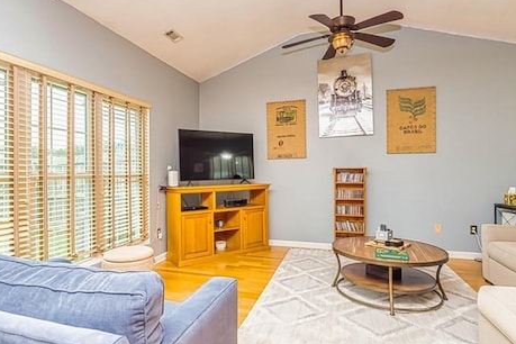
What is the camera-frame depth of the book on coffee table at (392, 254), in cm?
260.1
